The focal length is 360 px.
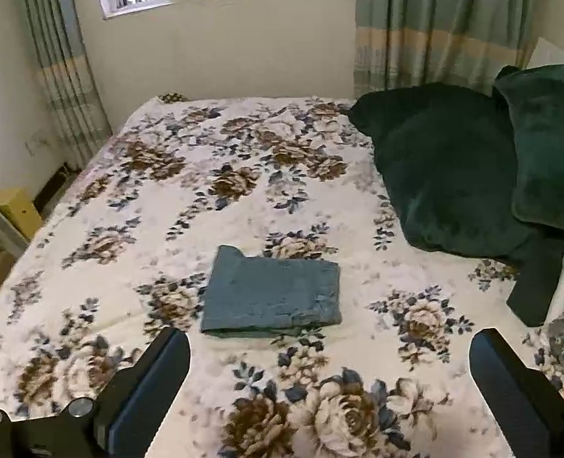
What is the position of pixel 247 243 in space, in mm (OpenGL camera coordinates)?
(-105, -42, -1057)

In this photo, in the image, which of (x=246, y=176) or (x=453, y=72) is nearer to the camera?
(x=246, y=176)

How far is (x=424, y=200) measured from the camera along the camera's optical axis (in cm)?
95.5

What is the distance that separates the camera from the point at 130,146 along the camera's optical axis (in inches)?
60.76

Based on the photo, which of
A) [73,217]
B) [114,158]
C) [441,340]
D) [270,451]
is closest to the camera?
[270,451]

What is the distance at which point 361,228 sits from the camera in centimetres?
106.5

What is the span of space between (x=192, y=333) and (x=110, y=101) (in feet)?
6.407

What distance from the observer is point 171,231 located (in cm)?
111.2

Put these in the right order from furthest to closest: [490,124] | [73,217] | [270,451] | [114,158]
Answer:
[114,158] > [73,217] > [490,124] > [270,451]

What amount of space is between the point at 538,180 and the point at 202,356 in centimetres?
99.6

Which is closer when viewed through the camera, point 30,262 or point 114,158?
point 30,262

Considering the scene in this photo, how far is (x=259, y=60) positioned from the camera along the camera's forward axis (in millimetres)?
1793

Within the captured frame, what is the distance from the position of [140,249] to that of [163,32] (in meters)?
1.399

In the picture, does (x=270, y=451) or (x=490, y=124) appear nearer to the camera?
(x=270, y=451)

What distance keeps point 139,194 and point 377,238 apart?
87.8 cm

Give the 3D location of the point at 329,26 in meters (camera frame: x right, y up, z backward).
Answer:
(0.214, 1.046, -1.606)

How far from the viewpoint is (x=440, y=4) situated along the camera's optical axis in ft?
4.501

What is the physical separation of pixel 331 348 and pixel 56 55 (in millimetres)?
2294

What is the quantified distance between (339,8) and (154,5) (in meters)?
1.057

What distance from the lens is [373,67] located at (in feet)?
5.365

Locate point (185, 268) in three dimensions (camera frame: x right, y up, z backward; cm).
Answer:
(-28.2, -11.4, -99.9)

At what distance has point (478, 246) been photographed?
89.3cm

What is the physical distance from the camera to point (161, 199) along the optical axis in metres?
1.238
